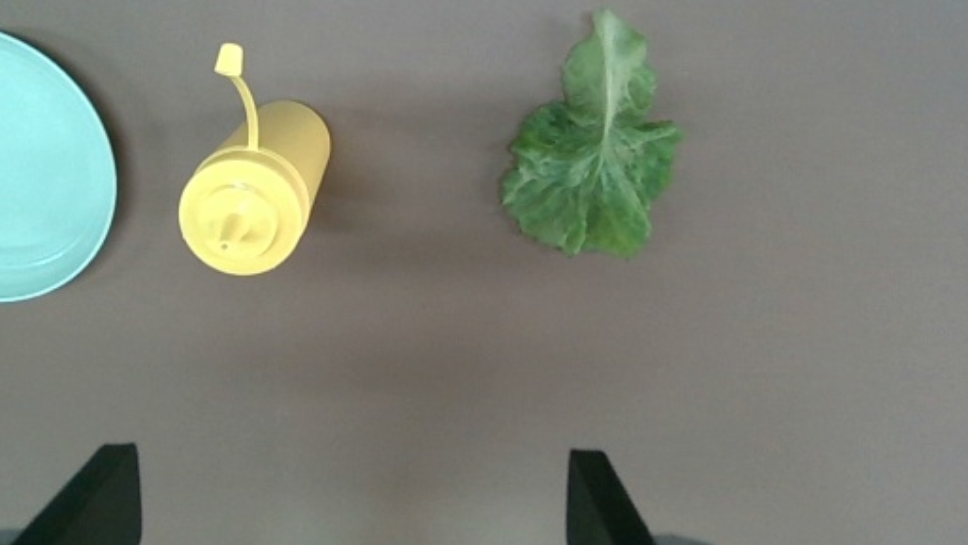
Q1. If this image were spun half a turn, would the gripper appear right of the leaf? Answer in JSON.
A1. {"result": "yes"}

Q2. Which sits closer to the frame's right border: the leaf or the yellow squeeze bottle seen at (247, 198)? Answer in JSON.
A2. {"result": "the leaf"}

